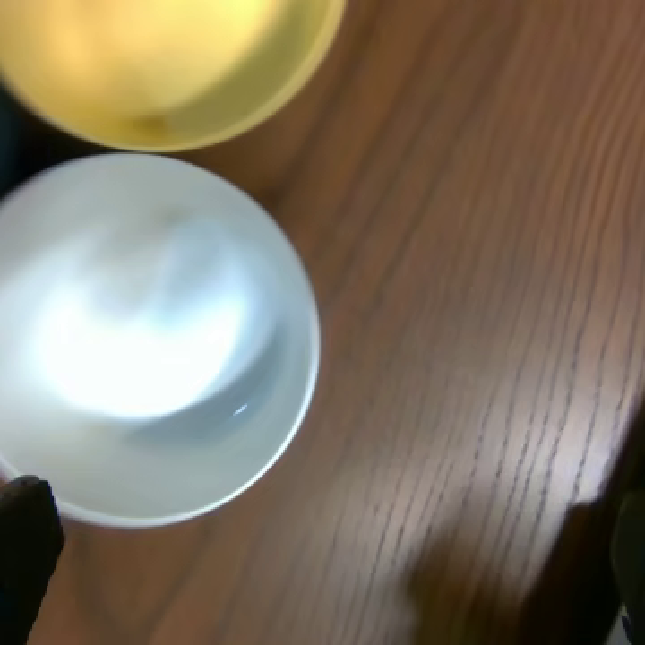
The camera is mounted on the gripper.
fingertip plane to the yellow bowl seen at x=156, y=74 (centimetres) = 17.0
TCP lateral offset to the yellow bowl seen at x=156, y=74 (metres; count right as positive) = -0.067
